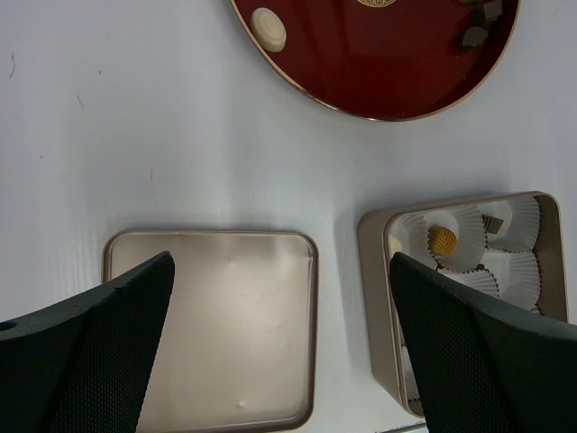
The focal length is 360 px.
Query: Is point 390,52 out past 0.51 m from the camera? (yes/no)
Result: no
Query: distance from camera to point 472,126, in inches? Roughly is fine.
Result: It's about 15 in away.
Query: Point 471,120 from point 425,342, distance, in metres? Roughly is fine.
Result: It's about 0.33 m.
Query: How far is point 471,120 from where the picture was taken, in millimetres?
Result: It's 372 mm away.
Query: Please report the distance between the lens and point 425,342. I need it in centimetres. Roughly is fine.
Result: Its depth is about 11 cm.
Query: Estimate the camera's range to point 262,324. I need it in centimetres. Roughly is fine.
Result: Looks like 33 cm.
